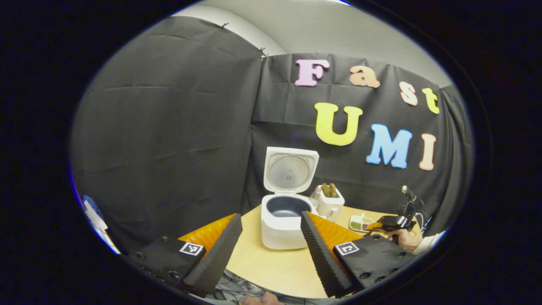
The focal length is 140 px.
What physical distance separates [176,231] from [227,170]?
69.6 centimetres

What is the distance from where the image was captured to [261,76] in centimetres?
119.4

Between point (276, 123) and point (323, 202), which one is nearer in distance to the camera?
point (323, 202)

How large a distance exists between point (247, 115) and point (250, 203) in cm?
99.3

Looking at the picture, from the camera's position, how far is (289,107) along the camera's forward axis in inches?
43.04

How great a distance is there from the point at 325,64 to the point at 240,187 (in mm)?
1526

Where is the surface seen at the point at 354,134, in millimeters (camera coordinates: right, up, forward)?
(626, 179, 864)

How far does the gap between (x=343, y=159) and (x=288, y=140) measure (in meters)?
0.484

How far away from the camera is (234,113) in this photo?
100.8 cm

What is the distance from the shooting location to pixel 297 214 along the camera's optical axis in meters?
0.674

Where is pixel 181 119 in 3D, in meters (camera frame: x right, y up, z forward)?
(-0.526, 0.235, 0.639)

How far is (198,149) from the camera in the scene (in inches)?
31.11

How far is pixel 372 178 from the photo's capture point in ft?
2.673

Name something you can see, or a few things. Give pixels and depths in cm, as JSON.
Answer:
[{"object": "white rice cooker", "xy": [283, 231], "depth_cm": 39.7}]

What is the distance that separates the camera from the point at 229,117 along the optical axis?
0.972m

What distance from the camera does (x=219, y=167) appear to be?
96.3 cm

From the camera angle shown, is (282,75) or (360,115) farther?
(282,75)
